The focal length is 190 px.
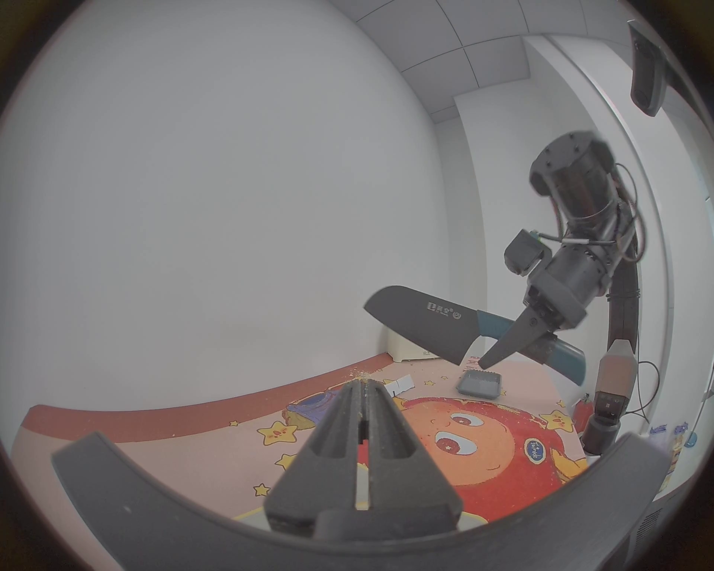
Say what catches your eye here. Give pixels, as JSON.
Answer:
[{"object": "knife", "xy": [425, 319]}]

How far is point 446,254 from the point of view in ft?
4.443

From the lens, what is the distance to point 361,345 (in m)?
0.656

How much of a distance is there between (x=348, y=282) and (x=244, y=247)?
33.1 centimetres

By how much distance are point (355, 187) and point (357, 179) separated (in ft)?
0.129

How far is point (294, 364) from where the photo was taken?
0.459m

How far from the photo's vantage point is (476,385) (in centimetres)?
42.1

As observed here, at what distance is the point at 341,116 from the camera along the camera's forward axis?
601 millimetres

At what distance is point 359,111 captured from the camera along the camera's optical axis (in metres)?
0.680

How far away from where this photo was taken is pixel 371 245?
71.2 cm

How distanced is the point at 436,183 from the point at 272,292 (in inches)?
56.84

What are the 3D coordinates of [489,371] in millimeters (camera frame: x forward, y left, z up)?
(473, -396, -258)

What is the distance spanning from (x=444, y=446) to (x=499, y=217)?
142.0 cm

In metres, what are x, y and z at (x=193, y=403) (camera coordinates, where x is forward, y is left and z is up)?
(0.271, 0.318, -0.234)

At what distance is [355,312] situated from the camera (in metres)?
0.639

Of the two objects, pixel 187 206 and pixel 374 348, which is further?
pixel 374 348

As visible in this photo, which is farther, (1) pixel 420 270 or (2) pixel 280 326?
(1) pixel 420 270

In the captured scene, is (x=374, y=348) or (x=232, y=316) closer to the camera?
(x=232, y=316)
